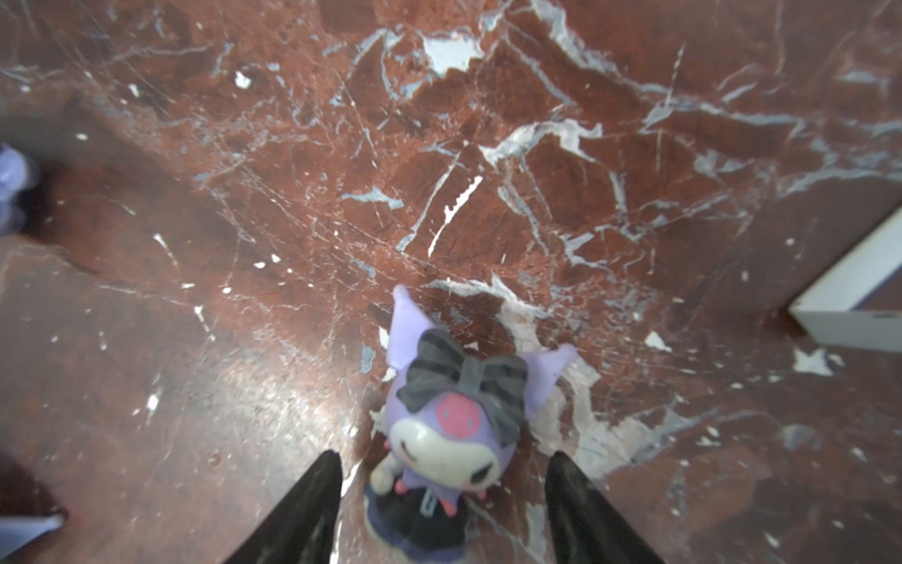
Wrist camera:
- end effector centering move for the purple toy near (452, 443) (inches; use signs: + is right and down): +0.2, -0.9
